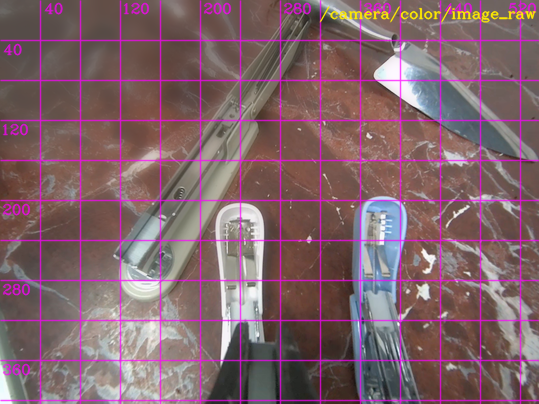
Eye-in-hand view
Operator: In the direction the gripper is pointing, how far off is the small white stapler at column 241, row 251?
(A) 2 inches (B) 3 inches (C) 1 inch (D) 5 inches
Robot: (A)
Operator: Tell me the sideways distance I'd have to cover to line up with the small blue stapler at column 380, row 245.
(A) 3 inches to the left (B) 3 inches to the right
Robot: (B)
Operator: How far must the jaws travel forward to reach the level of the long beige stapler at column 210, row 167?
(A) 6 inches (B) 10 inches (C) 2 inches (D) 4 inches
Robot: (D)
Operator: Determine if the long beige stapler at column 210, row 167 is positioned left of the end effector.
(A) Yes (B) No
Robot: (A)
